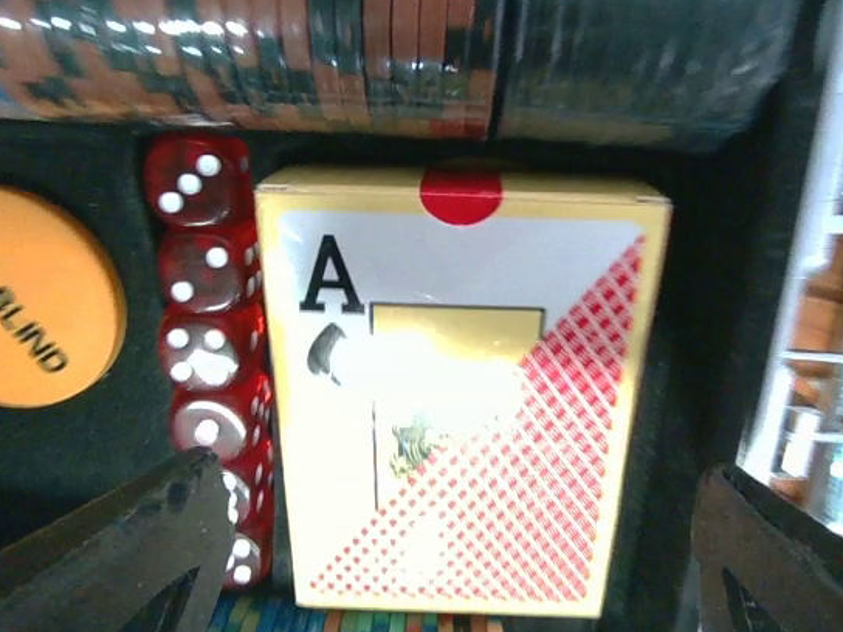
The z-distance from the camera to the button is 5 inches.
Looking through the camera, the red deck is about 4 inches away.
